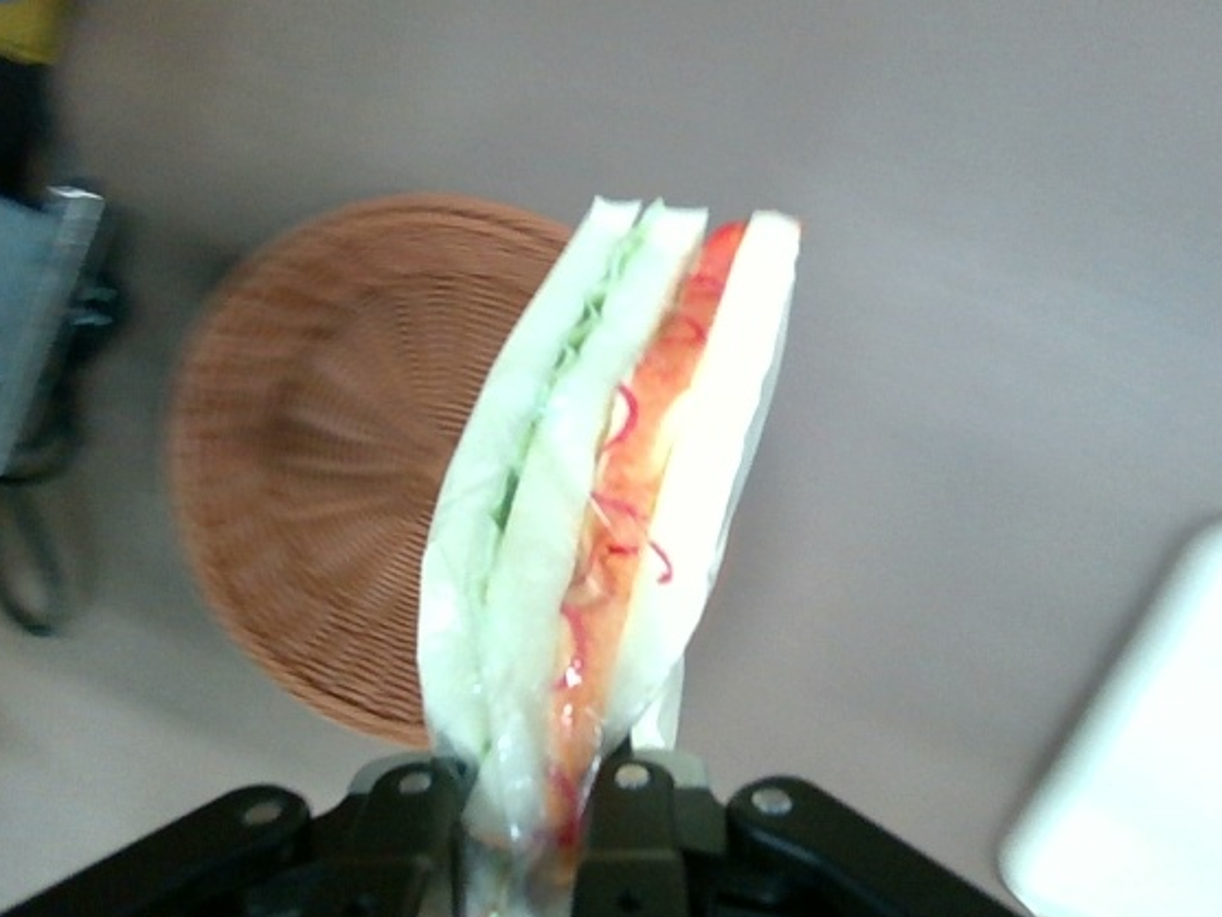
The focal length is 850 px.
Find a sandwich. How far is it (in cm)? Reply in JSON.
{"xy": [595, 529], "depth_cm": 14.0}
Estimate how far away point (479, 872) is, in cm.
12.4
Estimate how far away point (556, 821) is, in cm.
12.5
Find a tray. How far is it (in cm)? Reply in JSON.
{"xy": [1209, 771], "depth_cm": 48.9}
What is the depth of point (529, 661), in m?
0.13
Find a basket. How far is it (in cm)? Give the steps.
Location: (330, 466)
Edges: (268, 674), (402, 197)
Span in pixels = √((402 - 268)² + (674 - 197)²) = 495 px
Physical span ≈ 26.6 cm
Depth = focal length · physical span / span in pixels = 850 · 26.6 / 495 = 45.7 cm
